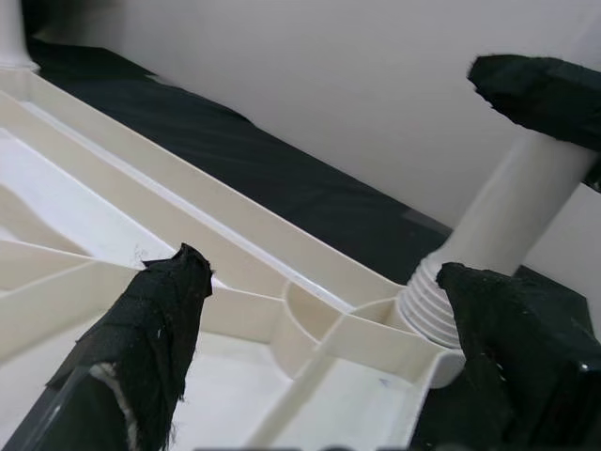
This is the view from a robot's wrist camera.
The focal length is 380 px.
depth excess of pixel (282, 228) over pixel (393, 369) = 0.06 m
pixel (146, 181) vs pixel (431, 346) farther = pixel (146, 181)
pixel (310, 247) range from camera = 0.30 m
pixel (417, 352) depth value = 0.24 m
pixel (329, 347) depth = 0.23 m
